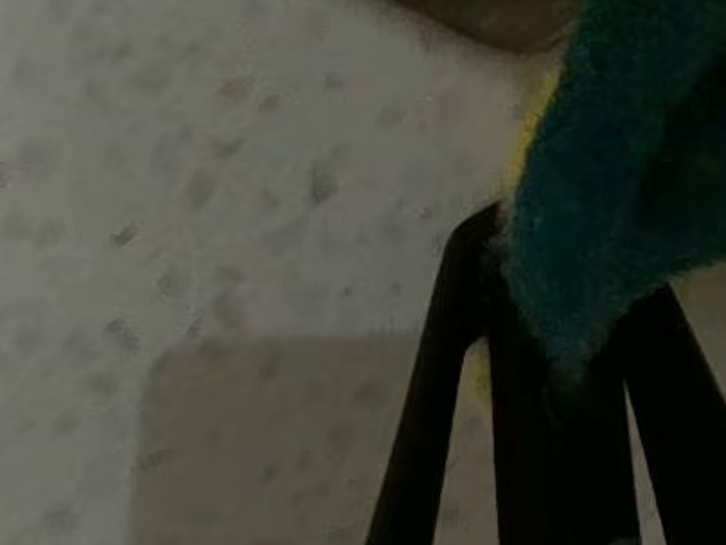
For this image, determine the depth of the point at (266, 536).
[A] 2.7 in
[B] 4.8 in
[B] 4.8 in
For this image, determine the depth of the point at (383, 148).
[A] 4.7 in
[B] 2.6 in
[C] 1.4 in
[A] 4.7 in
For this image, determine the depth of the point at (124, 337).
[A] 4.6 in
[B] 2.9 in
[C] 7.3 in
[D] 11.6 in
[A] 4.6 in
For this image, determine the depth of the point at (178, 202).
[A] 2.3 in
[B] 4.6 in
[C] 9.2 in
[B] 4.6 in
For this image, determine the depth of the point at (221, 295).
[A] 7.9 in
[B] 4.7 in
[B] 4.7 in
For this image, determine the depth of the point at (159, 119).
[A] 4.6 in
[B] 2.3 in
[A] 4.6 in
